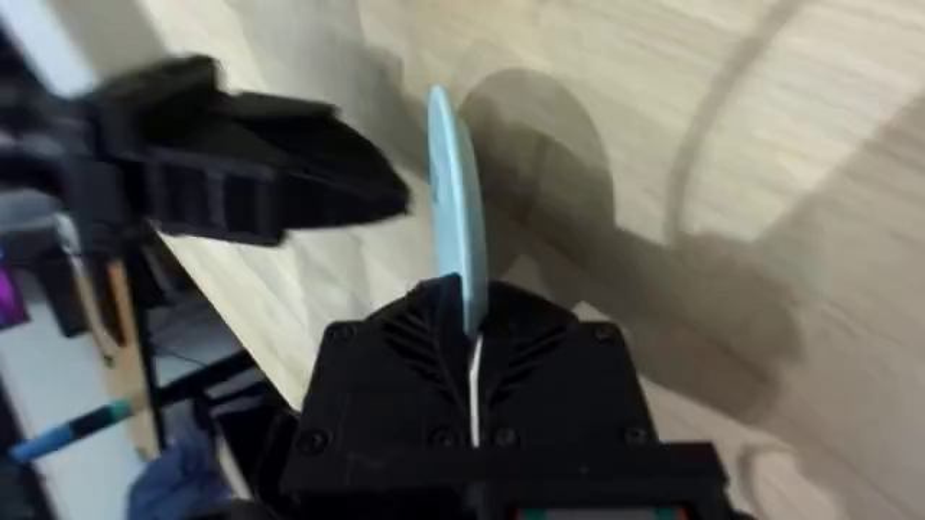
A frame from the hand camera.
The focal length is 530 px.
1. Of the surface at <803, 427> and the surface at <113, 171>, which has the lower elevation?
the surface at <803, 427>
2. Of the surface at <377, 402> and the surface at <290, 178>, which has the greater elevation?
the surface at <377, 402>
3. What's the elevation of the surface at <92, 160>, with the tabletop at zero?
about 14.1 cm
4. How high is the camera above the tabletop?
about 18.3 cm
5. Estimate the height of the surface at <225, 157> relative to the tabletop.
about 10.3 cm
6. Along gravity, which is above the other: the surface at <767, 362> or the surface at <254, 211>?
the surface at <254, 211>
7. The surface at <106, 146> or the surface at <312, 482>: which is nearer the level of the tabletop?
the surface at <106, 146>
